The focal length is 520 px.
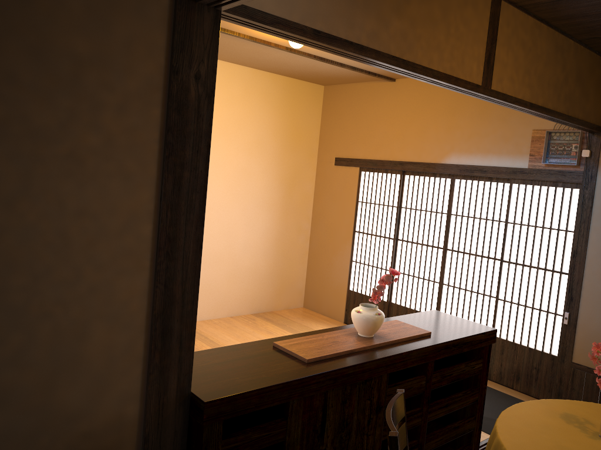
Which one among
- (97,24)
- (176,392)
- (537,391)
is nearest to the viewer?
(97,24)

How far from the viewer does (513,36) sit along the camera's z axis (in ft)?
10.9

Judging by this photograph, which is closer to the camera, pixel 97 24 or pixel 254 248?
pixel 97 24

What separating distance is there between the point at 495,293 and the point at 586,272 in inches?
103

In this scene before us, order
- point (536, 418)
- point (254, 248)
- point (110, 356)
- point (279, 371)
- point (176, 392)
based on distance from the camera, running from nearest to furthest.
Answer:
point (110, 356) < point (176, 392) < point (279, 371) < point (536, 418) < point (254, 248)

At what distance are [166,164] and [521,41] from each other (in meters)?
2.62

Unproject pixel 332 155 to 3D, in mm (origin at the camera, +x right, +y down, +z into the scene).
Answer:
(423, -721, 6887)

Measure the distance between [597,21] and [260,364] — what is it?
122 inches

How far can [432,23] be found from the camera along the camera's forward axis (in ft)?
9.08

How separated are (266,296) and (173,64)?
206 inches

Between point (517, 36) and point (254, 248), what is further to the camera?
point (254, 248)

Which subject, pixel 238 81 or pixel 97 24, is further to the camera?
pixel 238 81

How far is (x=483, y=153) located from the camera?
5.25m

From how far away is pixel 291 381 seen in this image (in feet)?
7.37

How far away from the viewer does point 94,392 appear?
181 cm

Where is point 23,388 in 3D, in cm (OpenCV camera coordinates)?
(-88, 57, 165)

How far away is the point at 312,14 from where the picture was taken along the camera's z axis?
2.23 m

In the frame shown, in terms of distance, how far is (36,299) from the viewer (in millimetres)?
1647

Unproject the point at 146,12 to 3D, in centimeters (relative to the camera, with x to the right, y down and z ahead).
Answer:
(-52, -67, 177)

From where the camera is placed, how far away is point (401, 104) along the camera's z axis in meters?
6.04

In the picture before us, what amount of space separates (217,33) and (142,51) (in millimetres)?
304

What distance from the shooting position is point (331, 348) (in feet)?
8.71

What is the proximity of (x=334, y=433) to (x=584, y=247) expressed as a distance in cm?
313
